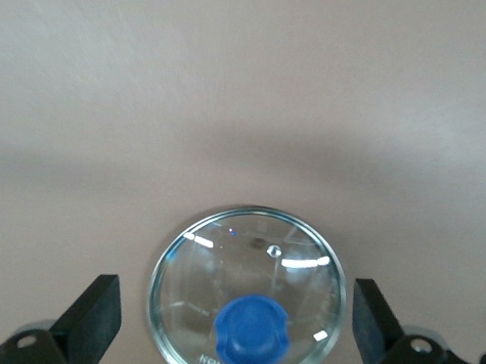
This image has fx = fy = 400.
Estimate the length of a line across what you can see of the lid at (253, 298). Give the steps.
Real size ≈ 17.4 cm
Edge pixels: (149, 298), (345, 298)
Size in the image = 345 - 149 = 196 px
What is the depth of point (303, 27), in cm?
33.2
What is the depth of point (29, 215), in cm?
32.4
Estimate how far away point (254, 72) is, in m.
0.332
